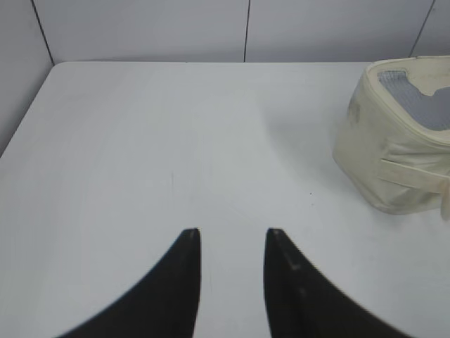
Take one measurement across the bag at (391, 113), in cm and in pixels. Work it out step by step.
Actual size: about 18.2 cm
Endpoints: (391, 60), (391, 213)
Apparent size = 213 - 60 = 153 px
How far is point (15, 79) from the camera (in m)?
0.535
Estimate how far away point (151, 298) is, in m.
0.076
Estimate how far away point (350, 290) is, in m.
0.366
